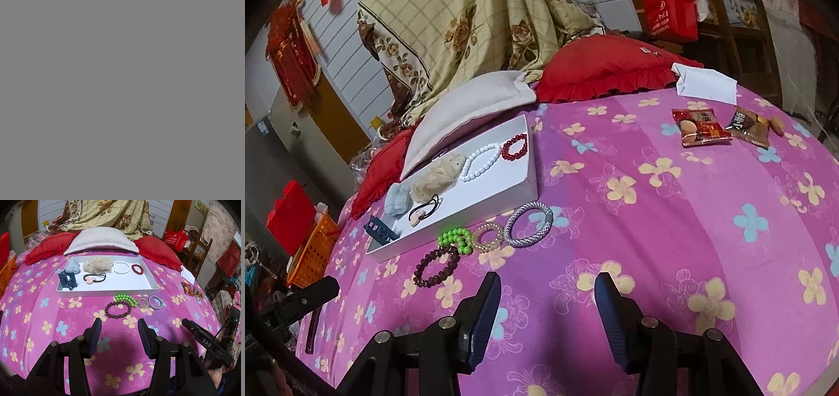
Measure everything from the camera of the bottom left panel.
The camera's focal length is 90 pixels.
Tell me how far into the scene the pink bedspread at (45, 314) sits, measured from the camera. ~21.0 centimetres.
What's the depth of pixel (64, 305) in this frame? ~24.1 centimetres.
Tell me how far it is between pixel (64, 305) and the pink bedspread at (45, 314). ~7.1 centimetres.
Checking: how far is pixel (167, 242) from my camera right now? ~97.9 centimetres.
